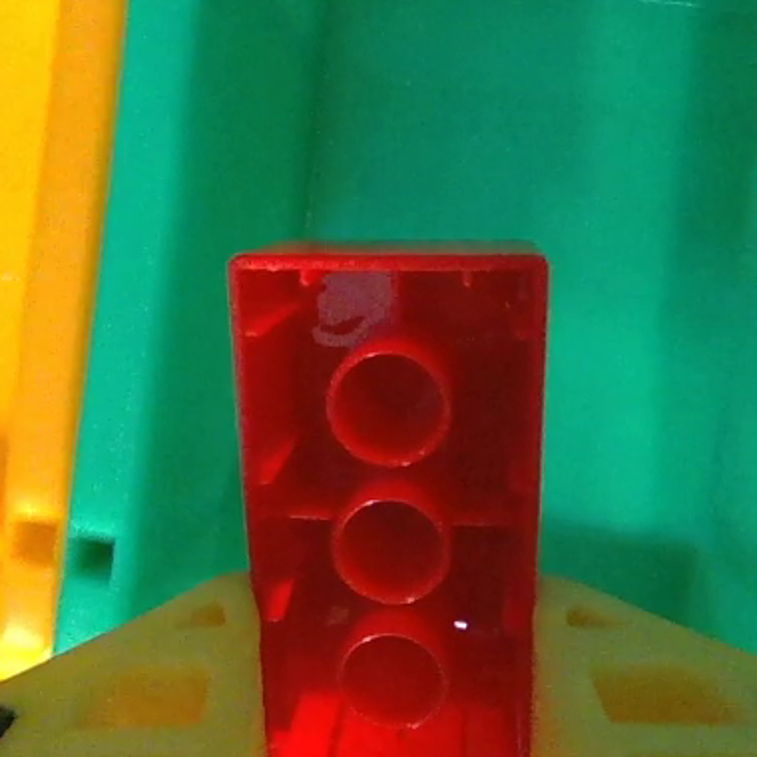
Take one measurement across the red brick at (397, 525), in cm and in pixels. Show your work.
Physical size ≈ 3.1 cm
Endpoints: (248, 525), (536, 525)
Size in pixels = 536 - 248 = 288 px
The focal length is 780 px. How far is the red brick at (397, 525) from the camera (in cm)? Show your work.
Distance from the camera = focal length * physical size / size in pixels = 780 * 3.1 / 288 = 8.4 cm
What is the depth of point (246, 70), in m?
0.125
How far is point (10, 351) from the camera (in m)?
0.187
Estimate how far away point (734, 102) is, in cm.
16.6
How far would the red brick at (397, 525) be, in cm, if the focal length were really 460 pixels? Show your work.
Distance from the camera = focal length * physical size / size in pixels = 460 * 3.1 / 288 = 5.0 cm
